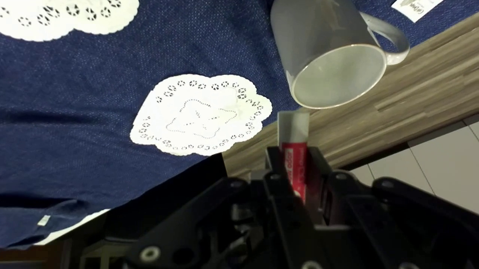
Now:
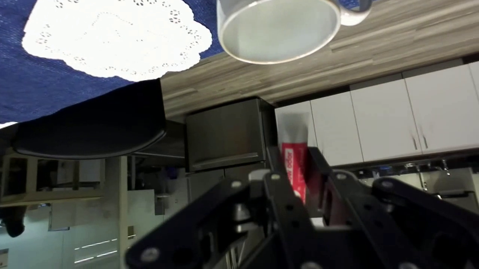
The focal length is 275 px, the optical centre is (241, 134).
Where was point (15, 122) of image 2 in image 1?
[108, 209]
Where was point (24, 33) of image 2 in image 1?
[132, 126]
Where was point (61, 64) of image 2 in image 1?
[153, 149]
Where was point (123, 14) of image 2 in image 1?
[203, 98]
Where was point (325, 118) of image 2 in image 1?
hidden
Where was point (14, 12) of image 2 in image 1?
[128, 111]
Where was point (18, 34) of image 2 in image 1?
[127, 127]
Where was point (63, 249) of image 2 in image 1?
out of view
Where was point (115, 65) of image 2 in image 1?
[193, 143]
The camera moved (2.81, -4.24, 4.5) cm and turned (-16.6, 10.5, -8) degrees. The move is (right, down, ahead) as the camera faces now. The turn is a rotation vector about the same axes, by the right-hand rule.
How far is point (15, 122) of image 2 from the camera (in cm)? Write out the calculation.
Same point in image 1: (108, 209)
Lens distortion: small
Without the rotation = (108, 209) rotated by (16.6, -10.5, 8) degrees = (39, 107)
Disparity in x = 39 - 15 = 24 px
Pixels from centre = 39 - 241 = -202 px
Depth = (focal length * move right - pixels from centre * move ahead) / disparity = (275 * 2.81 - (-202) * 4.5) / 24 = (772.75 - (-909)) / 24 = 1681.75 / 24 = 70.1 cm
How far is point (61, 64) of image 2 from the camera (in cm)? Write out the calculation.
Same point in image 1: (153, 149)
Lens distortion: small
Without the rotation = (153, 149) rotated by (16.6, -10.5, 8) degrees = (93, 48)
Disparity in x = 93 - 61 = 32 px
Pixels from centre = 93 - 241 = -148 px
Depth = (focal length * move right - pixels from centre * move ahead) / disparity = (275 * 2.81 - (-148) * 4.5) / 32 = (772.75 - (-666)) / 32 = 1438.75 / 32 = 45.0 cm
